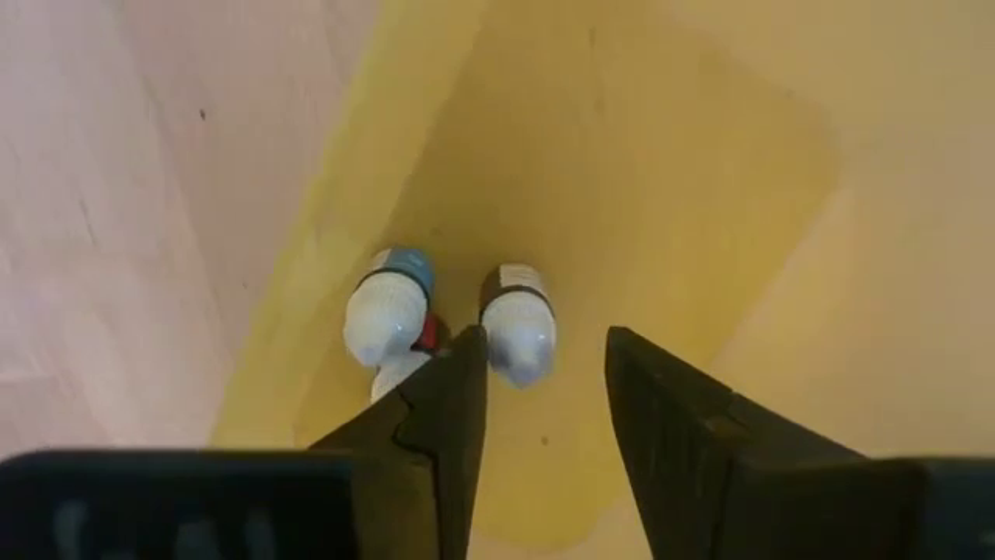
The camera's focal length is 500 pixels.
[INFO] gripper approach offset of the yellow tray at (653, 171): 4.1 cm
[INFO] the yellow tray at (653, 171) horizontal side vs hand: Right
